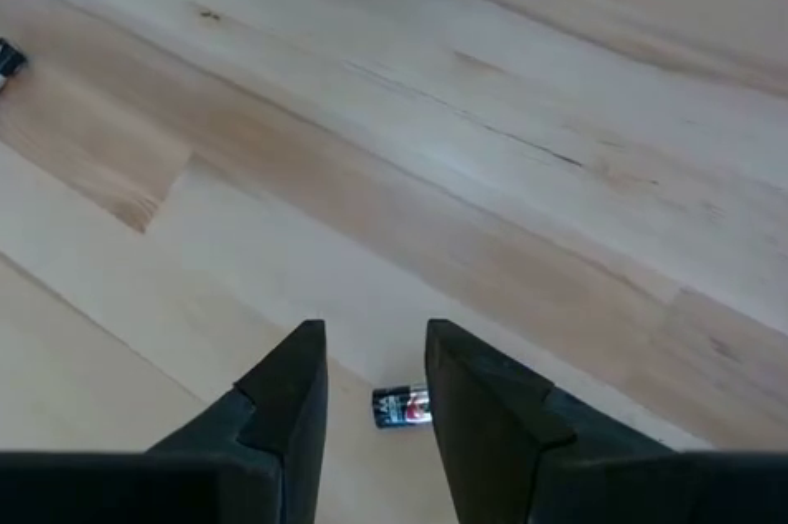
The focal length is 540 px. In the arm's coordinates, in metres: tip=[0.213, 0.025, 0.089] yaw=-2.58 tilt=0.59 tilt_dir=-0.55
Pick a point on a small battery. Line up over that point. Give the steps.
Small battery: at (401, 405)
Going straight down, the gripper lands at: (424, 347)
Offset right in the image ~ -0.007 m
Offset up in the image ~ -0.020 m
Image right, in the arm's axes = (cos(yaw), sin(yaw)) = (cos(-2.58), sin(-2.58)) = (-0.846, -0.533)
Image up, in the arm's axes = (-sin(yaw), cos(yaw)) = (0.533, -0.846)
Move = offset right * image right + offset up * image up = -0.007 * (-0.846, -0.533) + (-0.020) * (0.533, -0.846) = (-0.005, 0.021) m
New position = tip + move = (0.213, 0.025) + (-0.005, 0.021) = (0.208, 0.046) m
Length of the move = sqrt((-0.005)**2 + 0.021**2) = 0.022 m
Lined up before moving (within 0.02 m)? 0.022 >= 0.02, so no
